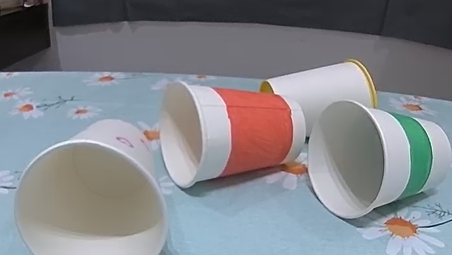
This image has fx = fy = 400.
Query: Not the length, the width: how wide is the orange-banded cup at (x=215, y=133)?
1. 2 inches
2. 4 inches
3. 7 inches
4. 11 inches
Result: 1
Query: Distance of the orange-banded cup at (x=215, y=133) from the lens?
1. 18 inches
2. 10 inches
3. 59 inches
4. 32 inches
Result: 2
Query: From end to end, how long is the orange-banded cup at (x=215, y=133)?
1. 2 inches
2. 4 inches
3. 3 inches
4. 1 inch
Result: 2
